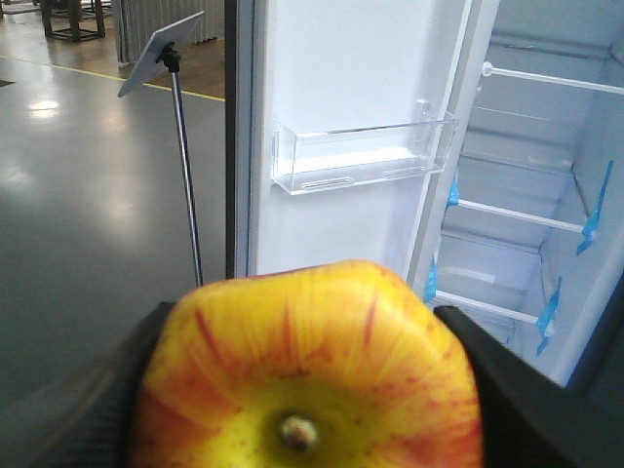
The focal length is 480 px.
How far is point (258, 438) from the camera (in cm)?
8.4
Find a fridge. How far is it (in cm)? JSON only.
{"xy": [436, 140], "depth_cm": 75.4}
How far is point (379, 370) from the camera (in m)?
0.083
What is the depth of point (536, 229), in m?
1.387
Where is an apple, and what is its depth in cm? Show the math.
Position in the image: (322, 366)
Opposite edges: (149, 364), (469, 364)
Size in the image = 469 - 149 = 320 px
Actual size ≈ 5.9 cm
Distance = focal length × actual size / size in the image = 480 × 5.9 / 320 = 8.8 cm
